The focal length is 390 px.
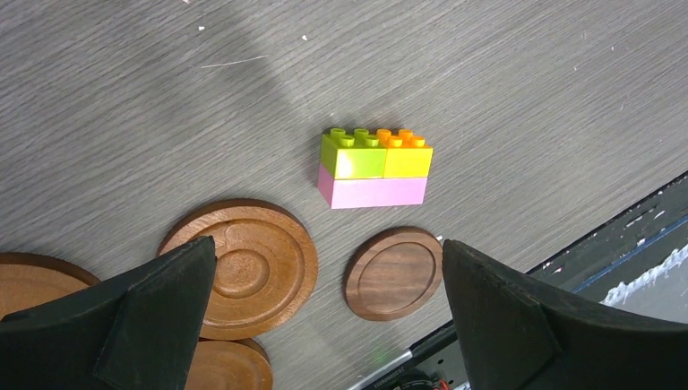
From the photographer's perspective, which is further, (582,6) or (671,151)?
(671,151)

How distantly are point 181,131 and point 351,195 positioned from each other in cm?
10.6

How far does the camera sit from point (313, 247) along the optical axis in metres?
0.271

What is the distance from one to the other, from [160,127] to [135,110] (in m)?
0.015

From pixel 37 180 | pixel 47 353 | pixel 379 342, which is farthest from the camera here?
pixel 379 342

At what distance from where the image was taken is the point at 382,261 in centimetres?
30.3

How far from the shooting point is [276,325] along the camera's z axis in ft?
0.943

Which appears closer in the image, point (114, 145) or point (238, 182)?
point (114, 145)

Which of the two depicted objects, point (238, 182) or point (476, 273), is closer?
point (476, 273)

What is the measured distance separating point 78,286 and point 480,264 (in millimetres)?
231

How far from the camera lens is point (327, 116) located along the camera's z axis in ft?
0.803

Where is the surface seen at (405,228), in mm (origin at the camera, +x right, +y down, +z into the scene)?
(48, 26, 302)

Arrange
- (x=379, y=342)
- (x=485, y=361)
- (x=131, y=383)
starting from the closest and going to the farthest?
(x=131, y=383) < (x=485, y=361) < (x=379, y=342)

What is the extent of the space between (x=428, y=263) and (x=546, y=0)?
0.677 feet

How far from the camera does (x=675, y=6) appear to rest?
302 mm

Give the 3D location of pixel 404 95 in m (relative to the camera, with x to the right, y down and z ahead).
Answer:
(0.040, -0.066, 0.257)

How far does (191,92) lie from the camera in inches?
8.36

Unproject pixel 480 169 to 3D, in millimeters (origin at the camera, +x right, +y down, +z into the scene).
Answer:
(107, -20, 306)

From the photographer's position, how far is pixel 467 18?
249 mm

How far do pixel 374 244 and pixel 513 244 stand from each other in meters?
0.147

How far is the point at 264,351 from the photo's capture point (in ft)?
1.016

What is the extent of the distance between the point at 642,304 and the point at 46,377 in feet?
1.958

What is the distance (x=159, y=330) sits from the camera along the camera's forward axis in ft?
0.330
